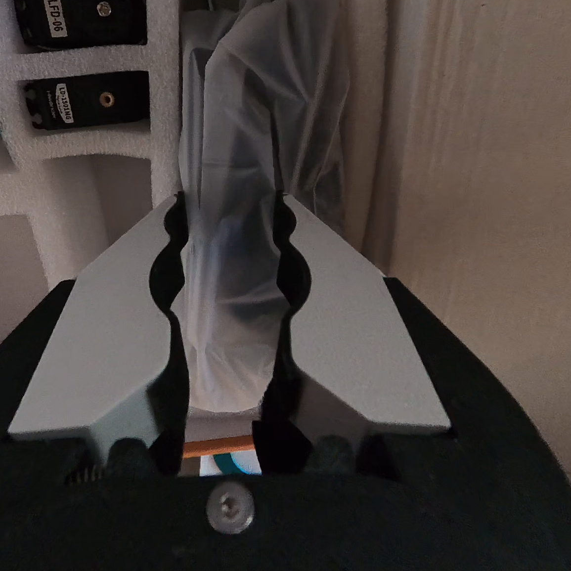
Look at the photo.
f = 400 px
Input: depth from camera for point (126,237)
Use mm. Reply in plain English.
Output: From where the picture was taken, point (126,237) is about 103 millimeters away.
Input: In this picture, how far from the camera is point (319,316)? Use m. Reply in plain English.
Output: From the lens, point (319,316) is about 0.086 meters away.
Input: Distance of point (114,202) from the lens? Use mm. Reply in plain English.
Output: Seen from the camera, point (114,202) lies at a depth of 219 millimeters.
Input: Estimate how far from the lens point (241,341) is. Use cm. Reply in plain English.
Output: Seen from the camera, point (241,341) lies at a depth of 16.3 centimeters.
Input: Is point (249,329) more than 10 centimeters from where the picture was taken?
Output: yep
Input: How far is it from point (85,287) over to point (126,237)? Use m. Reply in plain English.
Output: The real-world distance between point (85,287) and point (126,237) is approximately 0.021 meters.
